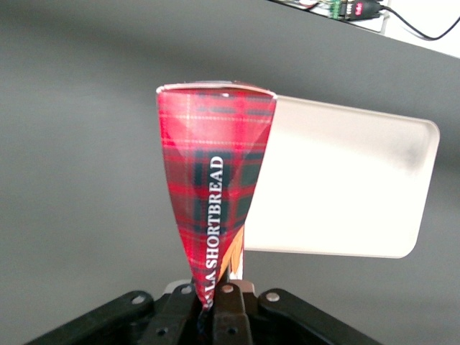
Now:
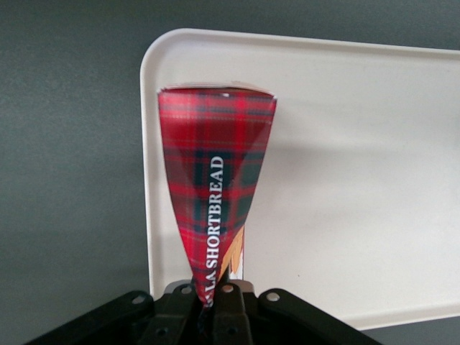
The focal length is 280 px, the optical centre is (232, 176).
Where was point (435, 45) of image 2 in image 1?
[378, 110]
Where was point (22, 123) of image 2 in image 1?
hidden
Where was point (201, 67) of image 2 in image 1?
hidden
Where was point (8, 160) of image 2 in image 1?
hidden
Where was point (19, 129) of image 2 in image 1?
hidden
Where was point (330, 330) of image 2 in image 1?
on the gripper
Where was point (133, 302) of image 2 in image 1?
on the gripper
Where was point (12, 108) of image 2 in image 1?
hidden
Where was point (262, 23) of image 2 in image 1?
[296, 92]
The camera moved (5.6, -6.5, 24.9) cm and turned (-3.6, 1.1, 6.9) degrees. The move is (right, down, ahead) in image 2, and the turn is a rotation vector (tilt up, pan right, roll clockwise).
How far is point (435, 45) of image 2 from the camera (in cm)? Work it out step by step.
Same point in image 1: (378, 110)
Lens distortion: small
Without the rotation = (378, 110) rotated by (3.6, -1.1, -6.9) degrees = (364, 75)
Shift in x = 364 - 435 = -71 px
Pixels from centre = 364 - 232 = 132 px
Depth = (focal length * move right - pixels from centre * move ahead) / shift = (280 * 5.6 - 132 * 24.9) / (-71) = (1568 - 3286.8) / (-71) = -1718.8 / (-71) = 24.2 cm
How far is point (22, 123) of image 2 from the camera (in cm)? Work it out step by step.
Same point in image 1: hidden, so can't triangulate
Depth: about 19.6 cm
